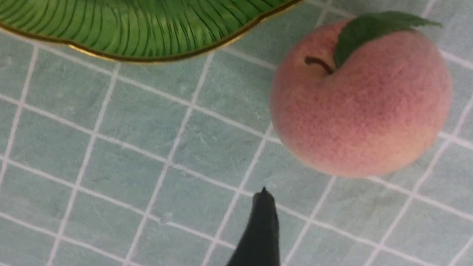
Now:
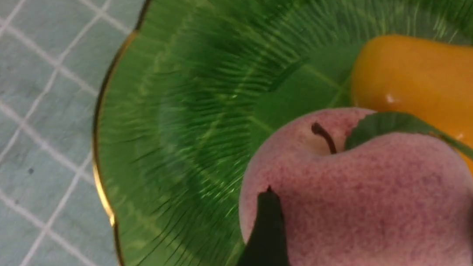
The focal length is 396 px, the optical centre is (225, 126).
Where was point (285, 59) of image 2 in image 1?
out of view
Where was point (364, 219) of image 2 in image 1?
moved
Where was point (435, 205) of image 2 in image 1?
moved
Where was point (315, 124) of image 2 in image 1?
moved
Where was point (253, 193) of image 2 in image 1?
moved
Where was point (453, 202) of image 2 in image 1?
moved
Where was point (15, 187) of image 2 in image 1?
out of view
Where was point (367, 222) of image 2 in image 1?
moved
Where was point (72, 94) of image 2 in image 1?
out of view
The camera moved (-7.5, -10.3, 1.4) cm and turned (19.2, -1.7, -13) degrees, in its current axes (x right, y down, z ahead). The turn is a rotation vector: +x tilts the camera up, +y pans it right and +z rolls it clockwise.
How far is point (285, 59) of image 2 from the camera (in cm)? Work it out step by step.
In image 1: out of view, so can't triangulate
Depth by eye ~ 23.7 cm
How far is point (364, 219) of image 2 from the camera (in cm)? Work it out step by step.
In image 1: it moved, so can't triangulate
Depth by eye ~ 10.8 cm
